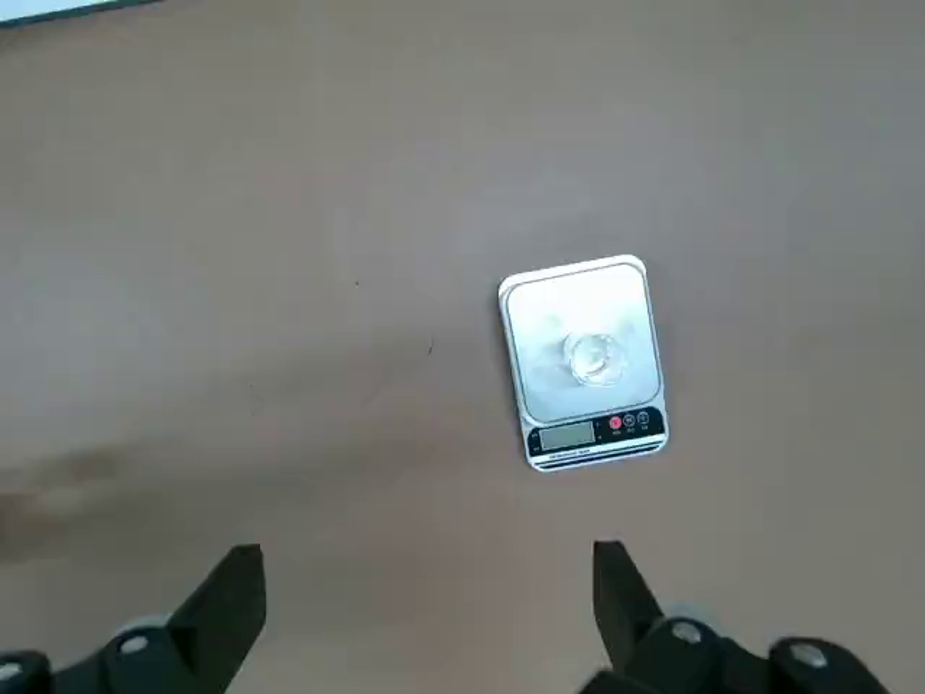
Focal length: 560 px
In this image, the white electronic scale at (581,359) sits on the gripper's right.
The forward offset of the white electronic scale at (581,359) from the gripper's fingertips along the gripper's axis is 15.7 in.
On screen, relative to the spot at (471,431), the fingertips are lower.
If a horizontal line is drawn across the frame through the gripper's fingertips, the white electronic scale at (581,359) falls above it.
